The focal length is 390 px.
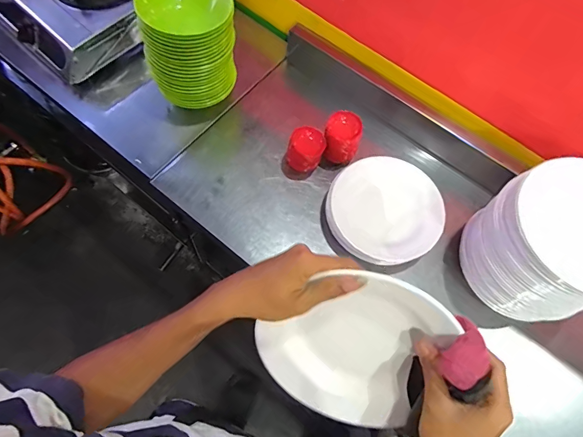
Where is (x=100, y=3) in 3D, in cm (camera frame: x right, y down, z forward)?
(-45.0, -50.7, 90.5)

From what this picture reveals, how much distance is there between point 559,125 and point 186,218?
1126 millimetres

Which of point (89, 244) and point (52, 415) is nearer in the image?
point (52, 415)

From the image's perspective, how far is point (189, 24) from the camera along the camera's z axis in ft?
2.385

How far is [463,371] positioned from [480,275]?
0.452 metres

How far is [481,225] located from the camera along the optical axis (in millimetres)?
727

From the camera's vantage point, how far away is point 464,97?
84.9 centimetres

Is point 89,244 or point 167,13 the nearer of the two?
point 167,13

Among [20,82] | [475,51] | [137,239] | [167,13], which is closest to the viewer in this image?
[167,13]

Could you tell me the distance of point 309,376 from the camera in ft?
1.564

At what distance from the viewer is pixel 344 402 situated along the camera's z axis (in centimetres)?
47.7

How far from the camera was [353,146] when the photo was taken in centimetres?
83.4

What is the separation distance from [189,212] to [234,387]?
910 millimetres

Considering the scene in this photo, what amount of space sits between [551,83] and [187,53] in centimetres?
68.4

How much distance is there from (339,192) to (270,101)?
0.273 m

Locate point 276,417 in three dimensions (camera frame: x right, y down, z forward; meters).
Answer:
(-0.056, 0.732, 1.439)

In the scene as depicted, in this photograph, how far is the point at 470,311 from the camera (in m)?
0.838

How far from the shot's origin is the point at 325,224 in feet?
2.729

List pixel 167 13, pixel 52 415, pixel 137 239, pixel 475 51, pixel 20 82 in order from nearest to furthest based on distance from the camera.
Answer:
pixel 52 415, pixel 167 13, pixel 475 51, pixel 20 82, pixel 137 239

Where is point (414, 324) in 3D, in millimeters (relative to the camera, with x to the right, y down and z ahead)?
(130, 113, 422)

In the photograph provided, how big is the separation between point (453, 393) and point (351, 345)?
11.6cm

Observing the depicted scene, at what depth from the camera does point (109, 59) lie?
3.059ft

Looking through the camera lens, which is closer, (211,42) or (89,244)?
(211,42)
